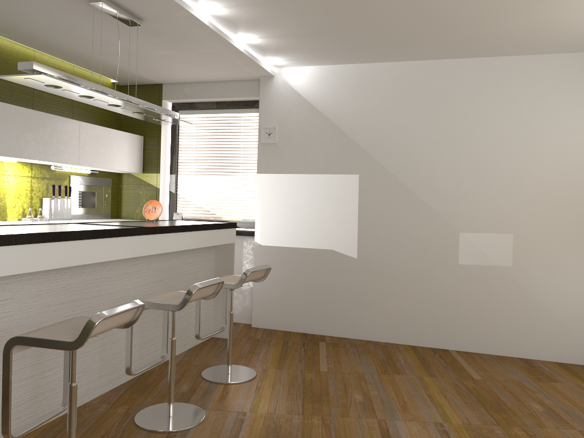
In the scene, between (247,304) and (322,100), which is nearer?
(322,100)

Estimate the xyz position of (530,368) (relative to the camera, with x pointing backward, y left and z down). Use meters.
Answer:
(-4.33, -2.04, 1.28)

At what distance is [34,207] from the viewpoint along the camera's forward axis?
15.9 ft

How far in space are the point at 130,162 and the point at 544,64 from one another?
4311mm

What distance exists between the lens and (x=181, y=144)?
5.99m

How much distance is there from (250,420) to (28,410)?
1.26 metres

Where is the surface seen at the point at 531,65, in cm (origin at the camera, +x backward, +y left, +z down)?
(-456, -216, -138)

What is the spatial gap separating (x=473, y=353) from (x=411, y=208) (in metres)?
1.47

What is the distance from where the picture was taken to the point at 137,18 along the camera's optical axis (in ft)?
12.3

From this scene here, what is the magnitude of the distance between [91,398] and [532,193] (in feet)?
13.0

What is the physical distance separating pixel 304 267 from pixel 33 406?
2919 mm

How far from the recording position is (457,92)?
15.6ft

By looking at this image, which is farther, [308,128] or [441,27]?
[308,128]

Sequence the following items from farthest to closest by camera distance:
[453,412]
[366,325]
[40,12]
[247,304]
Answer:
[247,304]
[366,325]
[40,12]
[453,412]

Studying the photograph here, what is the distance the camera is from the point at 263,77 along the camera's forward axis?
5.34m

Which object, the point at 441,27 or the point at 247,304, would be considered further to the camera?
the point at 247,304

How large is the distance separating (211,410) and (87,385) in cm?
83

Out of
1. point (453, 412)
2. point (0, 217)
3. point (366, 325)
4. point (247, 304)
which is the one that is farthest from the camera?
point (247, 304)

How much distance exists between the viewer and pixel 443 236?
481 cm

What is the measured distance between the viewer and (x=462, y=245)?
4764 mm

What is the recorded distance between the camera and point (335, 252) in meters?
5.14

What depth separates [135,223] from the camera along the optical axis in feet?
13.4

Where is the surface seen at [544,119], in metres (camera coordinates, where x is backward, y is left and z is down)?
(-4.53, -2.27, -0.89)
